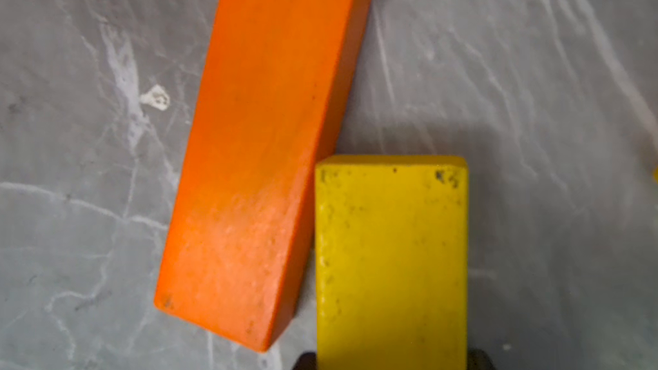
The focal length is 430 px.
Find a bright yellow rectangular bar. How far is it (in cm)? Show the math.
Location: (390, 203)
Endpoints: (317, 340), (466, 340)
Apparent size = 466 − 317 = 149 px
Real size ≈ 2.9 cm
Distance = focal length × real size / apparent size = 430 × 2.9 / 149 = 8.4 cm
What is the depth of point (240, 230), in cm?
9.3
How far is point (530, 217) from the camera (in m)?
0.094
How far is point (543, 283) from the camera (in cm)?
9.4
